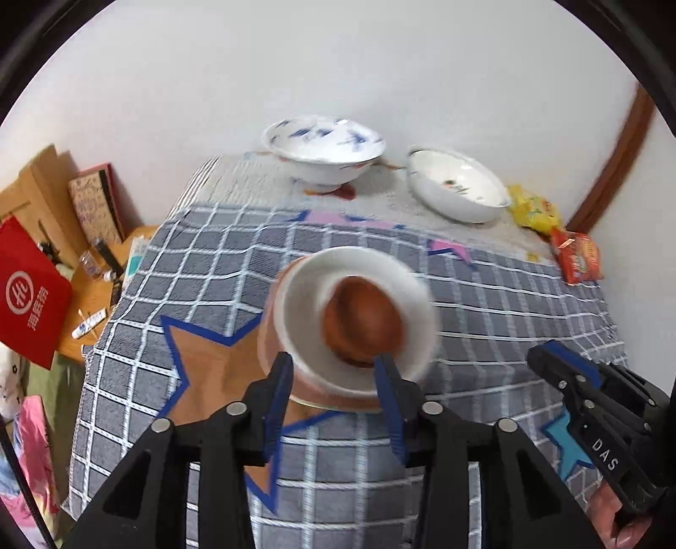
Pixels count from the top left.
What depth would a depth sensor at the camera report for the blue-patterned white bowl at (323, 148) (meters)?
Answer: 0.404 meters
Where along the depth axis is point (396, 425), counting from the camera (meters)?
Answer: 0.074 meters
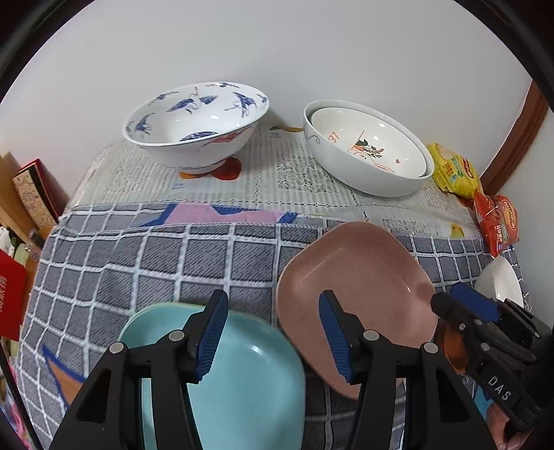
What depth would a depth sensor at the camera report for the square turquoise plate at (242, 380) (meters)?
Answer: 0.129 meters
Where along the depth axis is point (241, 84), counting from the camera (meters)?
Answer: 0.243 meters
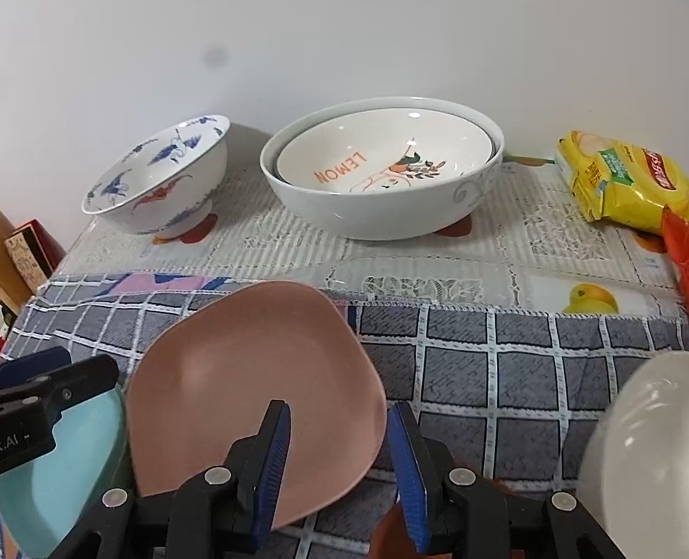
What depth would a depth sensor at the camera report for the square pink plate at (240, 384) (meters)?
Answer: 0.192 meters
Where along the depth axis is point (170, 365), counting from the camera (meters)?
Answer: 0.200 meters
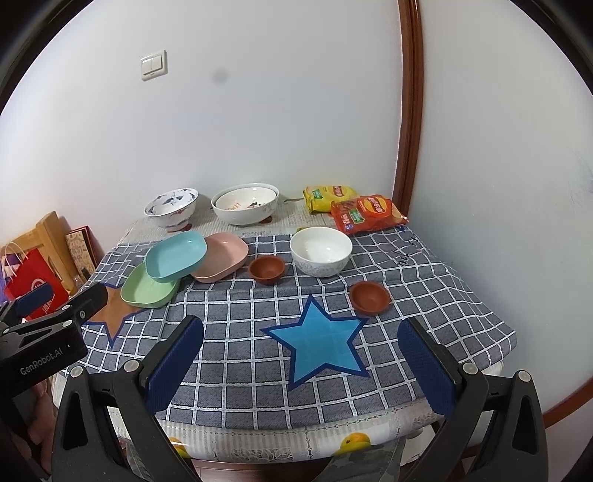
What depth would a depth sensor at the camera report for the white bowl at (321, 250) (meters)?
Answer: 0.484 meters
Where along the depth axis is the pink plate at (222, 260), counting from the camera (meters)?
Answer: 0.489 meters
